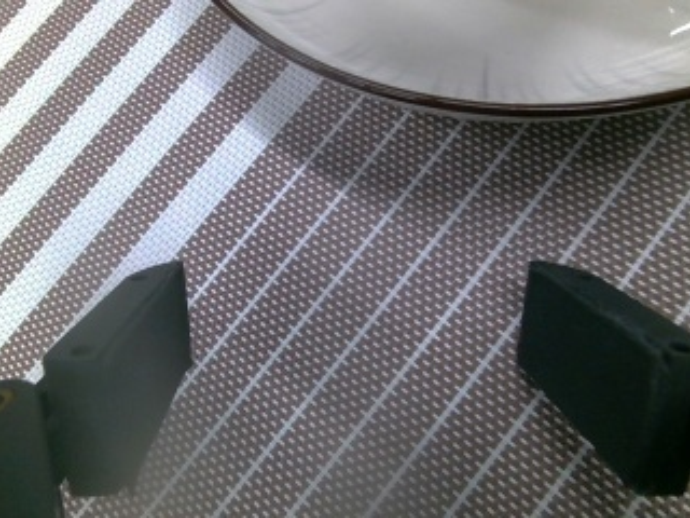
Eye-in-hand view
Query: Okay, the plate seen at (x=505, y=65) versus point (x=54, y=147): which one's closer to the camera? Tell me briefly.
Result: The closer one is the plate seen at (x=505, y=65).
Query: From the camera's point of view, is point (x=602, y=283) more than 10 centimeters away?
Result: No
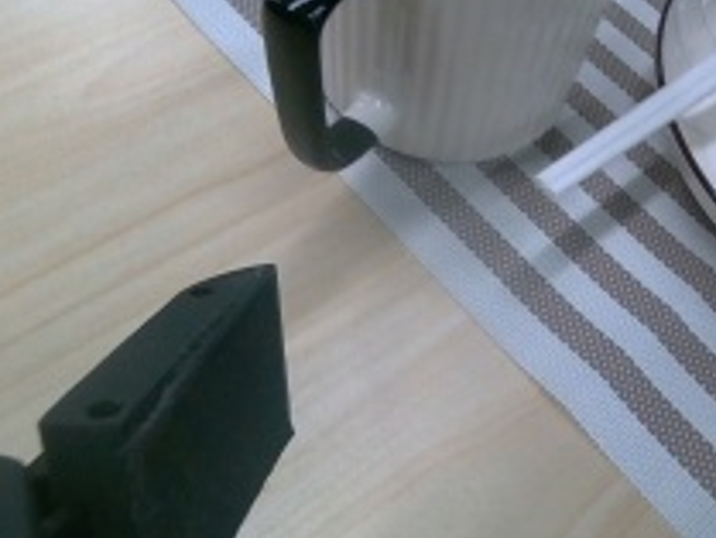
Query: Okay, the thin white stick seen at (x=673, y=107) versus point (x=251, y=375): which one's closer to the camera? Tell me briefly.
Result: The closer one is point (x=251, y=375).
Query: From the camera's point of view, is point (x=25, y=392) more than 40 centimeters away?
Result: No
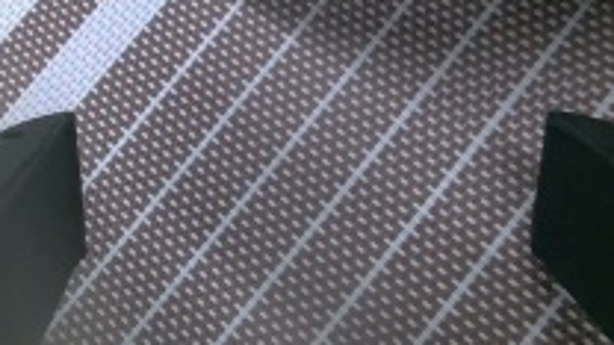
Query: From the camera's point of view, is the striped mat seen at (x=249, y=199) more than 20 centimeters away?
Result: No
